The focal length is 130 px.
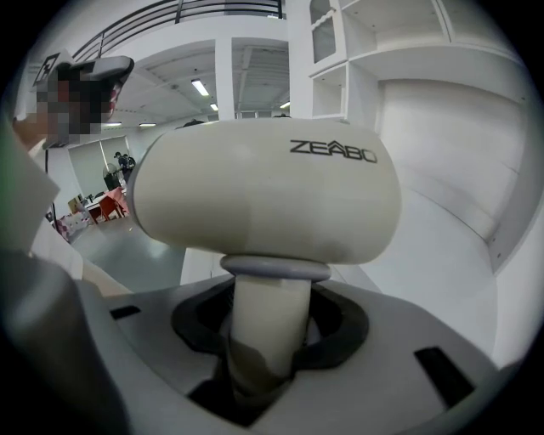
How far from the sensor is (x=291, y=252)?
0.061 m

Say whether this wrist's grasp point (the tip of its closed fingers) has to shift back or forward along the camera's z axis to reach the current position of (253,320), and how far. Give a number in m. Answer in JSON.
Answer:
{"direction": "back", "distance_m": 0.048}

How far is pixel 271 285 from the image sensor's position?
6.2cm

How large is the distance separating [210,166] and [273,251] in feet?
0.165

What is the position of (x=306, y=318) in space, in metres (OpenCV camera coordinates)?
(0.021, 0.061, 0.061)

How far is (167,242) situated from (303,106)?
1690 millimetres

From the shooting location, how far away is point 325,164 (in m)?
0.052

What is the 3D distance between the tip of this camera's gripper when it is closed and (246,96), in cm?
544.3

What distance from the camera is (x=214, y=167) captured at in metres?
0.055

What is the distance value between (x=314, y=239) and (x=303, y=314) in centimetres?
4.6

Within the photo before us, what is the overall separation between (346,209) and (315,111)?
835 mm

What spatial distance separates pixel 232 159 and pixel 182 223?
0.136ft

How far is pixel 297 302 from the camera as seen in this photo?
6.1 centimetres

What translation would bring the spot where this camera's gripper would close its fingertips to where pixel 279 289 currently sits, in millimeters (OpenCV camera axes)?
(11, -13, -45)

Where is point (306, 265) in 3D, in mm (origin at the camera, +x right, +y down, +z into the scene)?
(18, 27, 61)

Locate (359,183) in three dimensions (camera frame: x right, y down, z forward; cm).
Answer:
(4.0, -1.3, 5.0)

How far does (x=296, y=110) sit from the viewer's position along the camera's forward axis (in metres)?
1.334

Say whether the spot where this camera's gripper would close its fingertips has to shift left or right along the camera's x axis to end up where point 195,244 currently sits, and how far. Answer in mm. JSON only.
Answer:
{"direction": "left", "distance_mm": 36}

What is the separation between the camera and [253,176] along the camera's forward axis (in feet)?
0.176

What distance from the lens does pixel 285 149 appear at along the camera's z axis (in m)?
0.054

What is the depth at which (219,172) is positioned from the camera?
2.14 inches
